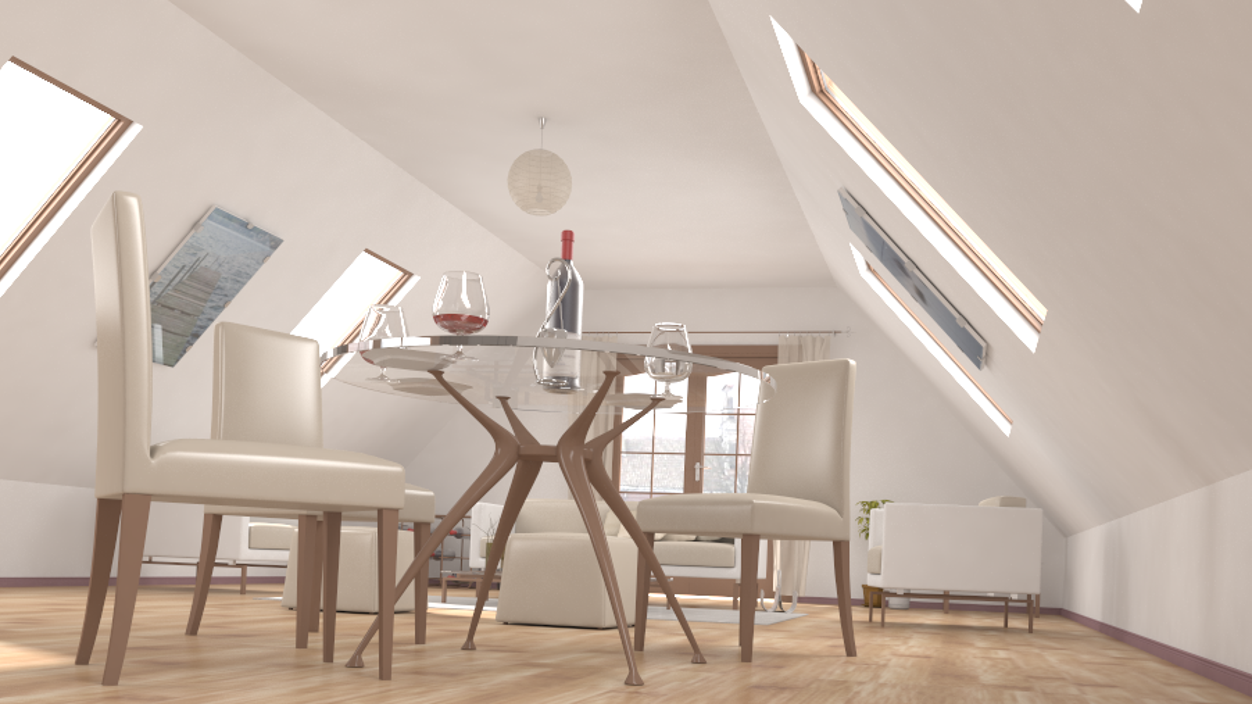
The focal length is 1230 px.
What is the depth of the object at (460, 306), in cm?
294.4
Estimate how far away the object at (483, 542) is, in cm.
731.1
